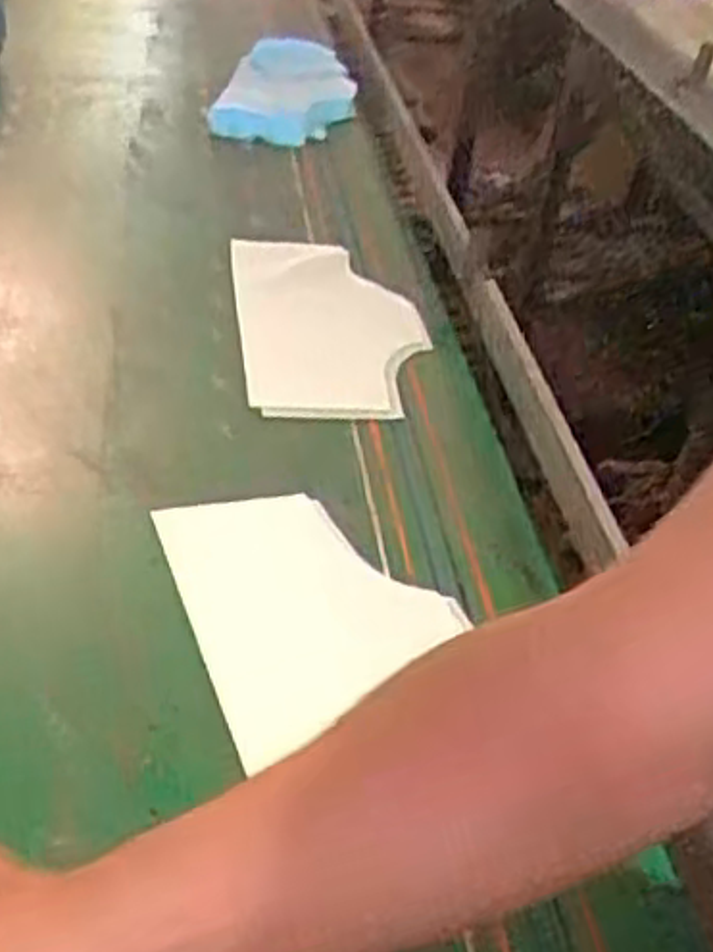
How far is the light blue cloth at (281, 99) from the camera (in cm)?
159.9
